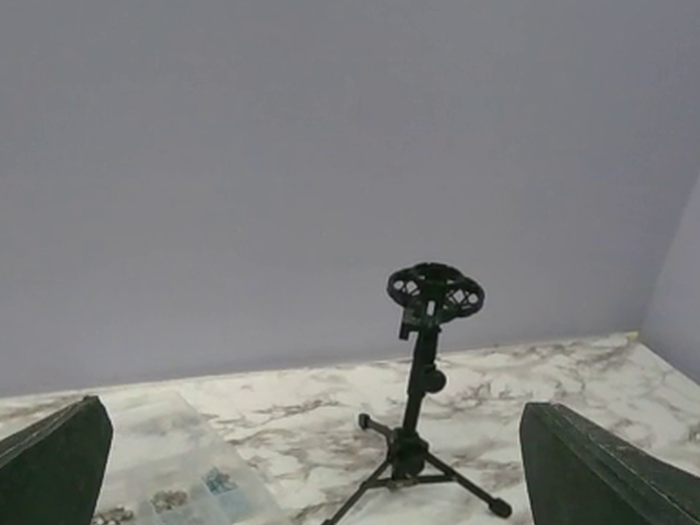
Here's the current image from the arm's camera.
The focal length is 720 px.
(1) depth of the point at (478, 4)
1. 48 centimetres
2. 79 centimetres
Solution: 2
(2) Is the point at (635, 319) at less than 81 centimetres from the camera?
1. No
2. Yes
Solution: 1
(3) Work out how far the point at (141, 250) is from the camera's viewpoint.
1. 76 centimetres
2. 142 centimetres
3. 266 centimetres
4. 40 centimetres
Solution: 1
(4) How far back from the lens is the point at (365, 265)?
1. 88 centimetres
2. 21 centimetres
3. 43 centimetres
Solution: 1
